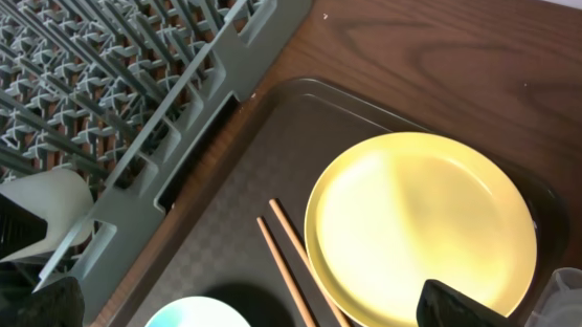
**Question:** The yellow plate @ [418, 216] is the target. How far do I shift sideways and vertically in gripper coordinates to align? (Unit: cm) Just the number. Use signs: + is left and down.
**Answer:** [-16.1, 8.9]

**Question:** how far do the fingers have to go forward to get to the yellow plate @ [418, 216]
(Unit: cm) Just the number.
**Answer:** 20.6

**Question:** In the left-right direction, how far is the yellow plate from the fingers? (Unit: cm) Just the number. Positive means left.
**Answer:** -16.1

